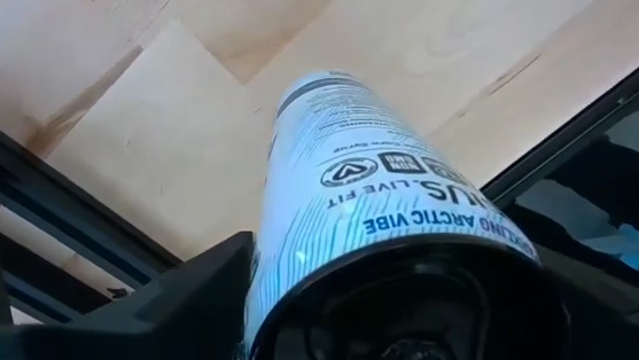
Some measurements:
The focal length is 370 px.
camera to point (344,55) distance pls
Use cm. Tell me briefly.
From the viewpoint of this photo, point (344,55) is 19.4cm away.

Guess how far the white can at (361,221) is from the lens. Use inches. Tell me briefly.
Seen from the camera, the white can at (361,221) lies at a depth of 2.5in.

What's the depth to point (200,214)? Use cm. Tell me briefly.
The camera sees point (200,214) at a depth of 22.3cm.

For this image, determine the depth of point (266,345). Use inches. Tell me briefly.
From the viewpoint of this photo, point (266,345) is 2.5in away.

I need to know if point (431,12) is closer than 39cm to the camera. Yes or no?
yes

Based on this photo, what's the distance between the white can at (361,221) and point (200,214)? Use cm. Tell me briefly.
Measured in 3D, the distance from the white can at (361,221) to point (200,214) is 17.8cm.

